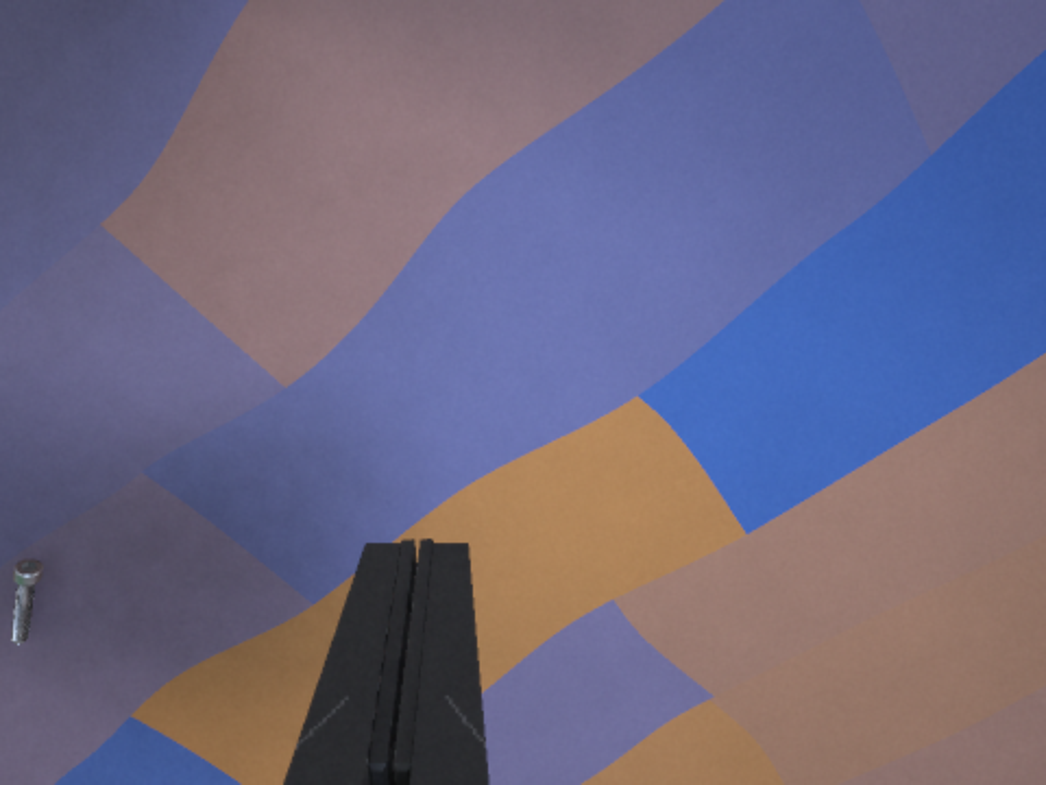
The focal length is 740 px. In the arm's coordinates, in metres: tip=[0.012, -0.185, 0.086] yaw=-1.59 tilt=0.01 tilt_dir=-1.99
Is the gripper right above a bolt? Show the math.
Bolt: at (25, 596)
Going straight down, the gripper lands at: (441, 381)
Offset right in the picture ≈ -0.106 m
Offset up in the picture ≈ -0.057 m
Picture right, in the arm's axes = (cos(yaw), sin(yaw)) = (cos(-1.59), sin(-1.59)) = (-0.019, -1.000)
Picture up, in the arm's axes = (-sin(yaw), cos(yaw)) = (1.000, -0.019)
Move = offset right × picture right + offset up × picture up = -0.106 × (-0.019, -1.000) + (-0.057) × (1.000, -0.019) = (-0.055, 0.107) m
Target = tip + move = (0.012, -0.185) + (-0.055, 0.107) = (-0.043, -0.078) m
Distance to move = √((-0.055)² + 0.107²) = 0.120 m
Lined up (within 0.02 m)? 0.120 ≥ 0.02, so no
